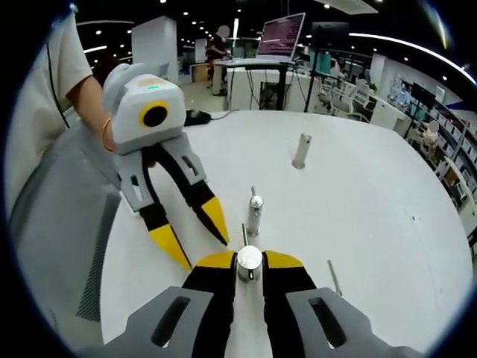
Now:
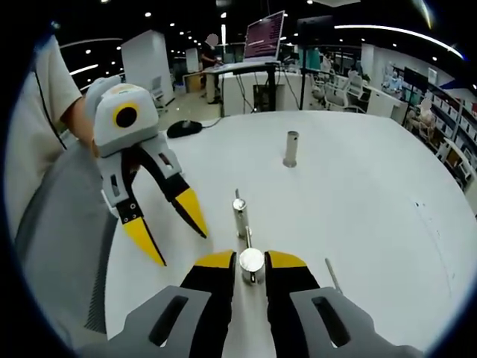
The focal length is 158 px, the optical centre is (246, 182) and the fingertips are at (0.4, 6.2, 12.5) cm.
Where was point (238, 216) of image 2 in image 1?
[254, 214]
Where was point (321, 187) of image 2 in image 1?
[328, 192]
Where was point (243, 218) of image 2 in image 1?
[259, 215]
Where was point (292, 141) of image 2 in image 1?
[304, 144]
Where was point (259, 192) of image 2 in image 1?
[270, 190]
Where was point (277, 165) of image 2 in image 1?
[286, 166]
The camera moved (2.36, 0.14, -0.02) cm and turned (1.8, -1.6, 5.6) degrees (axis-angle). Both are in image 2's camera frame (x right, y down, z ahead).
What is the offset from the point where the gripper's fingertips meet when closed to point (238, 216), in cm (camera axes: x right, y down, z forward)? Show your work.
Match in image 1: (254, 214)
Lens distortion: small
Without the rotation = (254, 214) rotated by (-1.8, 1.6, -5.6) degrees = (262, 218)
Shift in x = 262 - 238 = 24 px
Pixels from centre = 262 - 246 = 16 px
Depth = (focal length * move right - pixels from centre * move ahead) / shift = (158 * 2.36 - 16 * (-0.02)) / 24 = (372.88 - (-0.32)) / 24 = 373.2 / 24 = 15.5 cm
Right of the camera = (x - centre x) * depth / focal length = (238 - 246) * 15.5 / 158 = -0.8 cm
Down from the camera = (y - centre y) * depth / focal length = (216 - 182) * 15.5 / 158 = 3.3 cm
From the fingertips = (right, down, depth) - fingertips = (-0.8, 3.3, 15.5) - (0.4, 6.2, 12.5) = (-1.2, -2.9, 3.0) cm
If I closed now, would that point be between the fingertips? no
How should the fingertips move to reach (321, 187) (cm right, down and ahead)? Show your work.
Match in image 1: (328, 192)
Lens distortion: too large to triangulate
Depth ~ 24.5 cm
Right of the camera ~ 12.7 cm
Down from the camera ~ 0.9 cm
From the fingertips = (right, down, depth) - fingertips = (12.7, 0.9, 24.5) - (0.4, 6.2, 12.5) = (12.3, -5.3, 12.0) cm
If I closed now, would that point be between the fingertips? no
